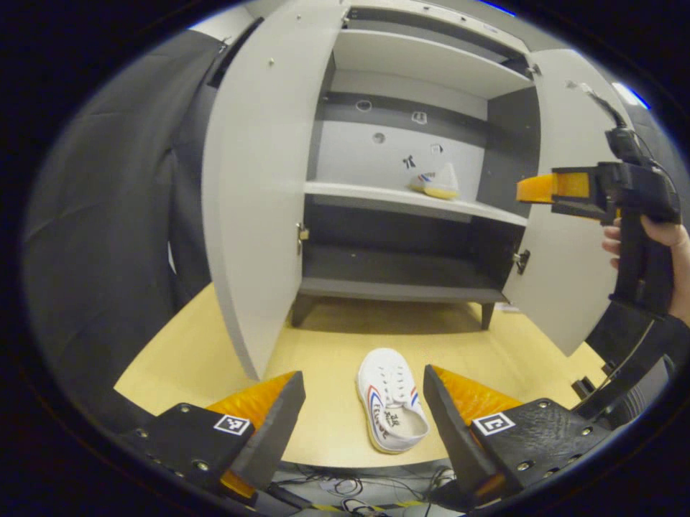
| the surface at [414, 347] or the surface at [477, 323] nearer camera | The surface at [414, 347] |
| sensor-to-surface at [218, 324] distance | 16.9 in |
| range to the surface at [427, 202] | 13.9 in |
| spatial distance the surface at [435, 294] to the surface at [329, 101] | 24.3 in |
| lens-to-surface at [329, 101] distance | 19.1 in |
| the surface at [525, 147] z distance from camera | 13.4 in |
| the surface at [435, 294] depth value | 17.1 in |
